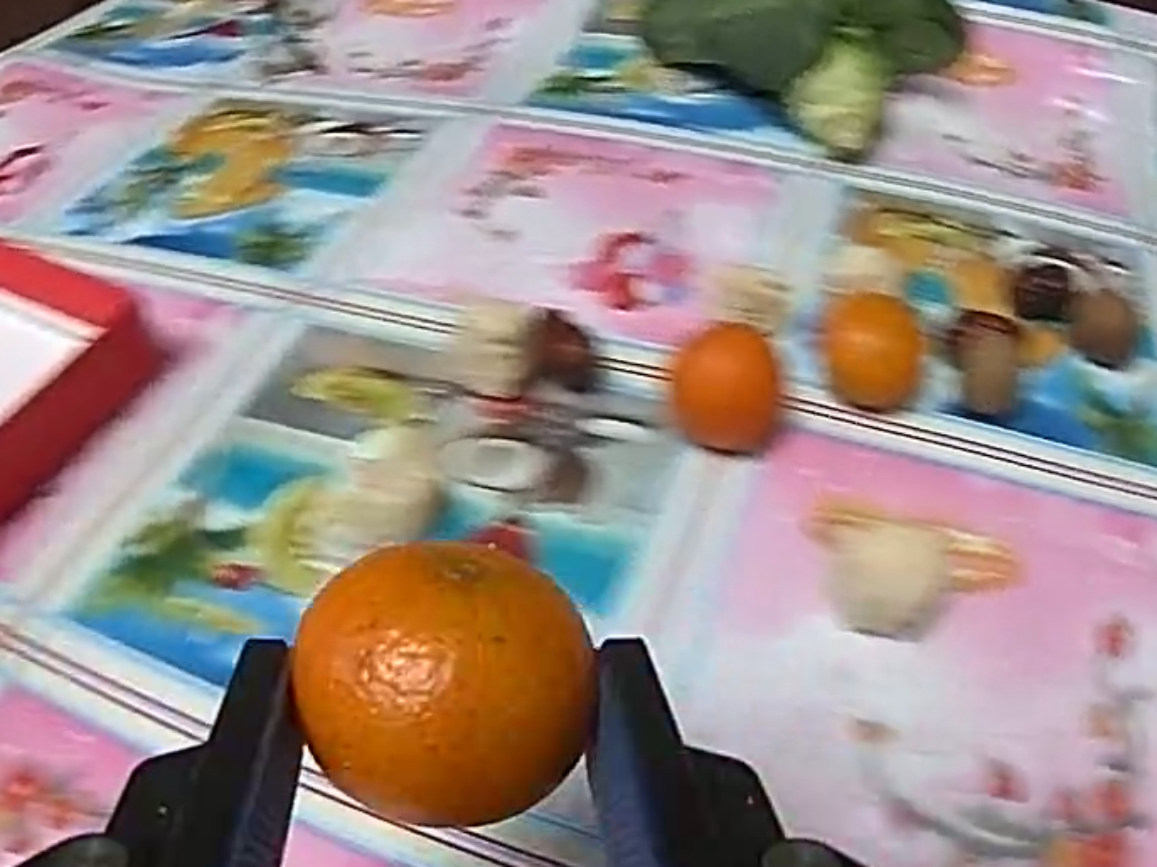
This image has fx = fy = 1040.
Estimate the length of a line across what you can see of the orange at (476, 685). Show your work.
True size ≈ 3.1 cm
Edge pixels: (292, 685), (595, 685)
Size in pixels = 595 - 292 = 303 px
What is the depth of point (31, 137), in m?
0.445
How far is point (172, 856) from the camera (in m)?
0.072
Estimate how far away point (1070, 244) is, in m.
0.313
